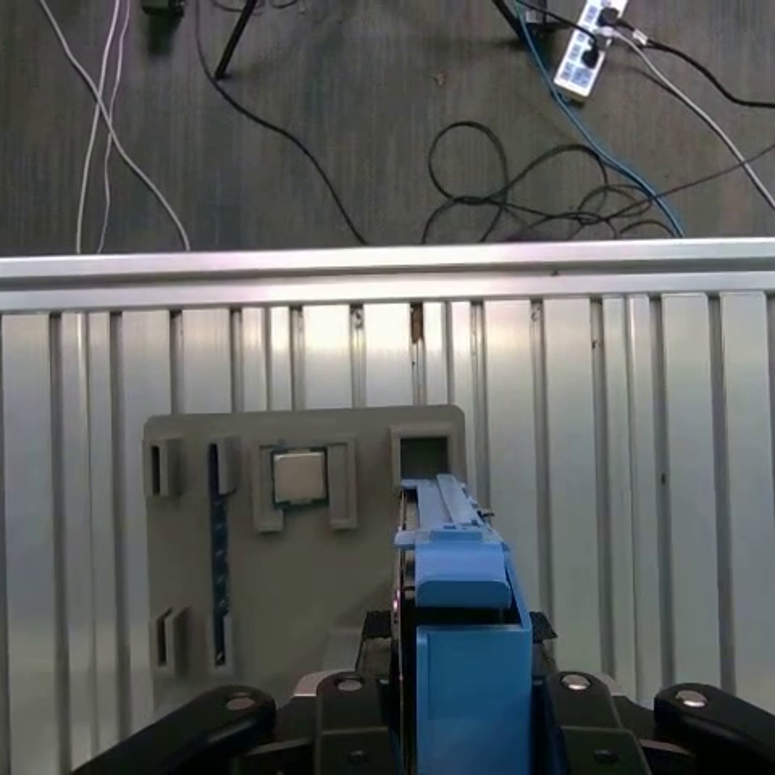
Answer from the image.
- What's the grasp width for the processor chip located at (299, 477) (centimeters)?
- ~3.2 centimeters.
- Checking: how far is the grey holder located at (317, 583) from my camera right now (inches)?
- ~16.2 inches.
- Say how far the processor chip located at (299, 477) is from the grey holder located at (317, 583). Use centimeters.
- ~7.1 centimeters.
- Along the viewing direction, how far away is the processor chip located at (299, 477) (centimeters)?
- ~40.5 centimeters.
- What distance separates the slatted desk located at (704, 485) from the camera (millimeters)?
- ~426 millimeters.
